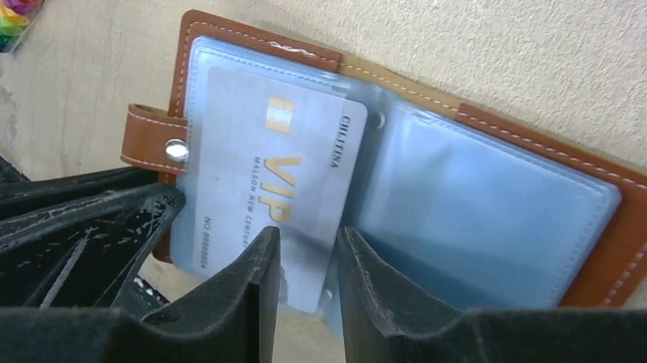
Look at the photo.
gripper advance to level with the pale credit card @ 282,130: 2.2 cm
the brown leather bifold card holder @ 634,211 separation from fingertips: 9.2 cm
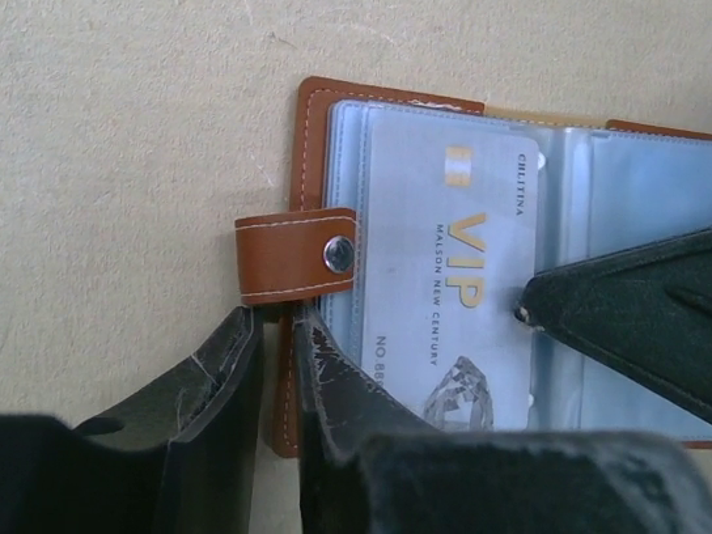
gripper advance to level with the brown leather bifold card holder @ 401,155: 3.5 cm
the pale credit card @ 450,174 separation from fingertips: 6.2 cm
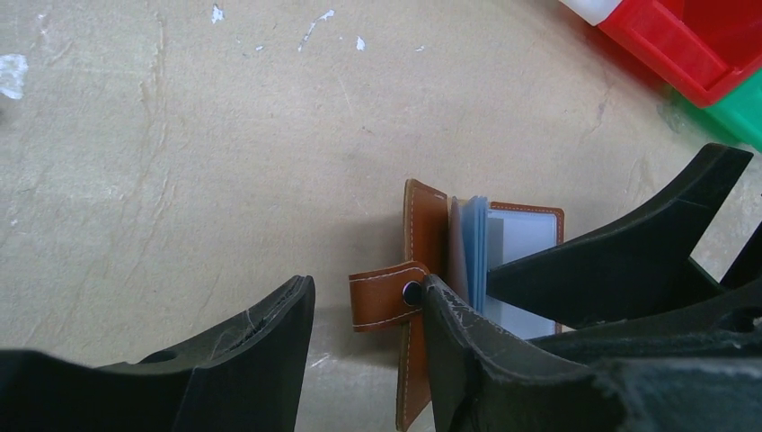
gripper advance to level with the card holder @ 453,249: 2.6 cm
